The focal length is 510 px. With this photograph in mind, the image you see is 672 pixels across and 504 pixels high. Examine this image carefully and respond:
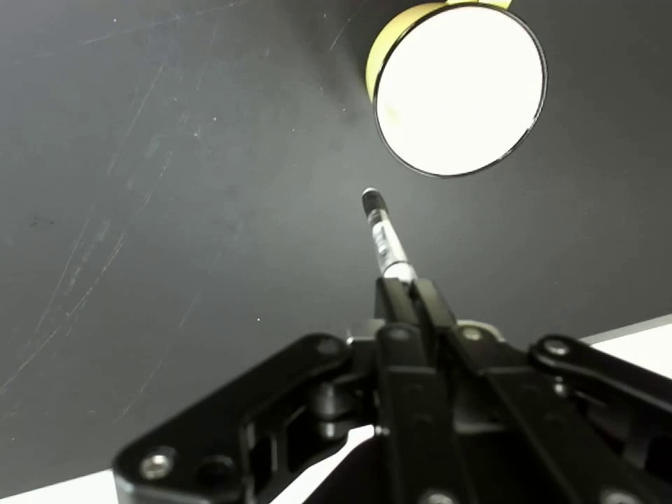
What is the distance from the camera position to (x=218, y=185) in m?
0.402

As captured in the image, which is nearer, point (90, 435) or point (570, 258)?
point (570, 258)

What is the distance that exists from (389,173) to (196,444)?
34.3 centimetres

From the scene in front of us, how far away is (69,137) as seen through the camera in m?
0.375

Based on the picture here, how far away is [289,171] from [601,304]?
1.058 ft

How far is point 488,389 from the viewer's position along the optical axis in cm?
10.5

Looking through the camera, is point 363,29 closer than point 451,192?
Yes

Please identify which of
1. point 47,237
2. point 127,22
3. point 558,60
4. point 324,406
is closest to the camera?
point 324,406

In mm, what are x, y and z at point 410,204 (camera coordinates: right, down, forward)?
(61, -39, 425)

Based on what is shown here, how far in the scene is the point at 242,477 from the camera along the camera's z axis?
0.084 m

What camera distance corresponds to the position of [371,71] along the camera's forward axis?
0.333 meters

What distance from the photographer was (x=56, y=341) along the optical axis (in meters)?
0.466

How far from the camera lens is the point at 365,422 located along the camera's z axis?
0.413 feet

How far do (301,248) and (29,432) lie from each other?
1.168 ft

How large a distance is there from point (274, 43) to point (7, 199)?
0.242 meters

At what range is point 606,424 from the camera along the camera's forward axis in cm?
11.4

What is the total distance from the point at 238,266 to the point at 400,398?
0.359m

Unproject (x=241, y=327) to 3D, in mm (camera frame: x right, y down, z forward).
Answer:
(-88, 71, 474)

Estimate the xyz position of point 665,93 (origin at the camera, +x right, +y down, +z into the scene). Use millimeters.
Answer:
(248, -120, 399)

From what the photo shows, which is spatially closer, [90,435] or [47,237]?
[47,237]

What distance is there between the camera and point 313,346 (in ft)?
0.391

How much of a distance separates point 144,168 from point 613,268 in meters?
0.415

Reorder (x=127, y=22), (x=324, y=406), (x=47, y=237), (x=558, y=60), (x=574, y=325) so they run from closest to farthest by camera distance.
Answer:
(x=324, y=406) < (x=127, y=22) < (x=558, y=60) < (x=47, y=237) < (x=574, y=325)
